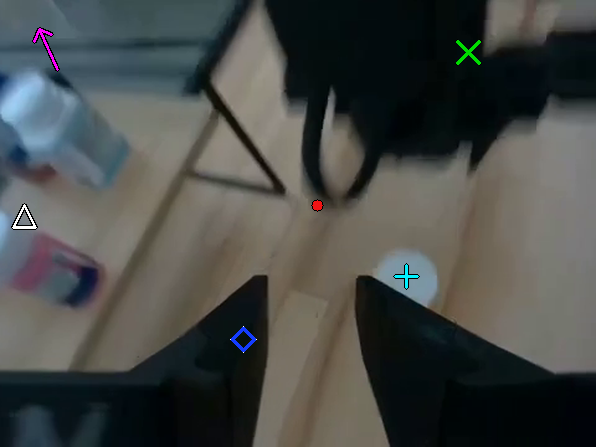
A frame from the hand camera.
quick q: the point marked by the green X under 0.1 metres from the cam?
no
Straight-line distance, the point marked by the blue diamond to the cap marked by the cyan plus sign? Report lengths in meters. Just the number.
0.299
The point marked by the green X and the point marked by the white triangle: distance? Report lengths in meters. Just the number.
0.361
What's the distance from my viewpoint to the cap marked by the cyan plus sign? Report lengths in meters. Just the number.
0.348
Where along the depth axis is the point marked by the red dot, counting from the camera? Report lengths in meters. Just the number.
0.420
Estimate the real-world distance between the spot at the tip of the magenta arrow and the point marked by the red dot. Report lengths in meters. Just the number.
3.659
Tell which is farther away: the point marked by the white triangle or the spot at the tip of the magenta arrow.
spot at the tip of the magenta arrow
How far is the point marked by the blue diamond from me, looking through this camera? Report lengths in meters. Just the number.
0.069
